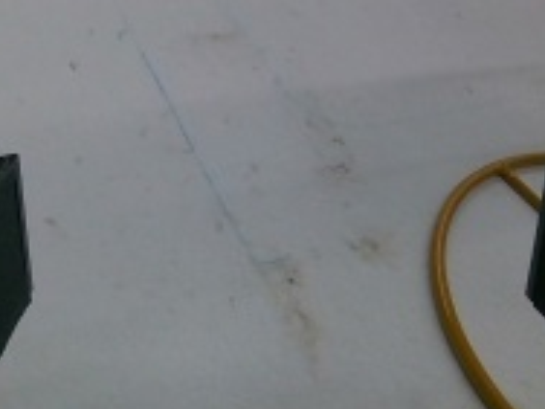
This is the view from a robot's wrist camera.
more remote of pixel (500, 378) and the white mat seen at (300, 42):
The white mat seen at (300, 42)
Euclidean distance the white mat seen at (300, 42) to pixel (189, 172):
0.118 metres
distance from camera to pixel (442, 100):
0.316 metres
